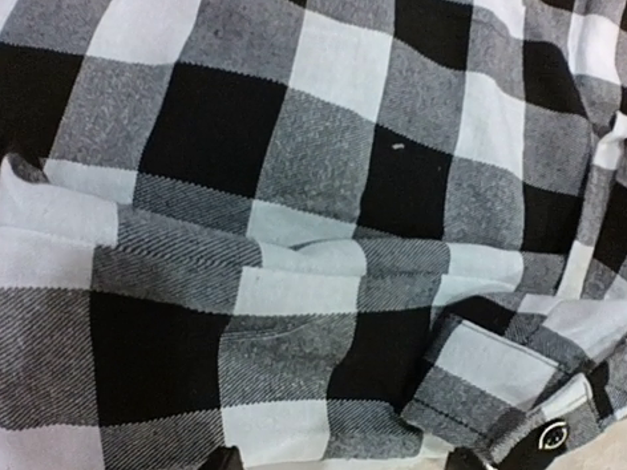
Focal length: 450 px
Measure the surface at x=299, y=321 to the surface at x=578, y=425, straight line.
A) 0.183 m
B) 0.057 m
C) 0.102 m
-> C) 0.102 m
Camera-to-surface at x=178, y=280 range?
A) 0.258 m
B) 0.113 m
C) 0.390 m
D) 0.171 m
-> B) 0.113 m
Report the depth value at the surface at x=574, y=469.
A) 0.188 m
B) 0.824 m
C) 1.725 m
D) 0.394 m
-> A) 0.188 m
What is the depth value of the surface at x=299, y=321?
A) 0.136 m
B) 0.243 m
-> A) 0.136 m
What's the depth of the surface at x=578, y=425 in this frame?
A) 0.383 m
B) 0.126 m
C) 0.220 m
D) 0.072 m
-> B) 0.126 m
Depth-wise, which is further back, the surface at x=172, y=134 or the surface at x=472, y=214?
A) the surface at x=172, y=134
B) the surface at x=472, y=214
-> B) the surface at x=472, y=214
